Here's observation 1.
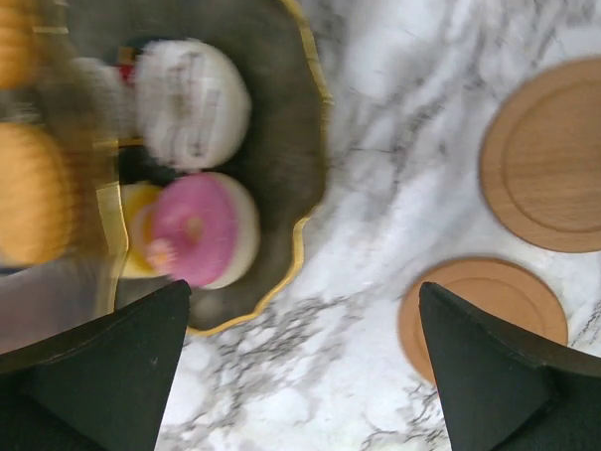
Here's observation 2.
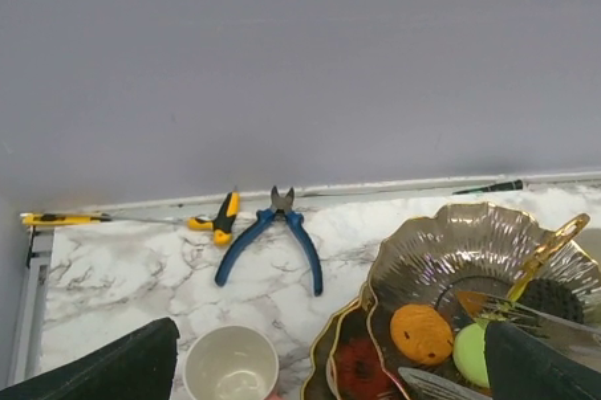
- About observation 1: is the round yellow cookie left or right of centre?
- left
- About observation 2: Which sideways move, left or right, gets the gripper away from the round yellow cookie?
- left
